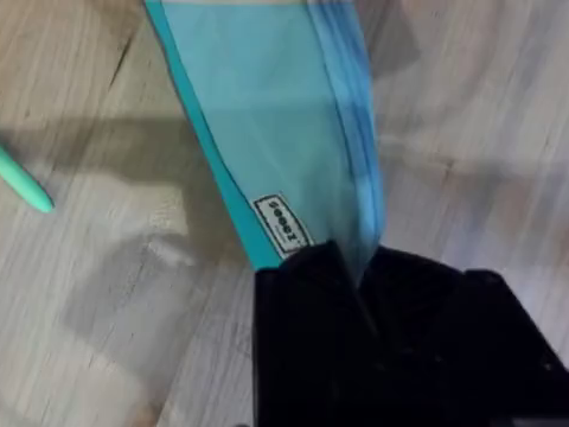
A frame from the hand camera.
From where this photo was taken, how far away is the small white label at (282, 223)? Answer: 7.9 in
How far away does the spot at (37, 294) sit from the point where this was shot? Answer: 8.8 in
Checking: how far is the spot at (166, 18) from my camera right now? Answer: 9.0 in
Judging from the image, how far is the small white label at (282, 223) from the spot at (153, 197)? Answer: 3.3 in
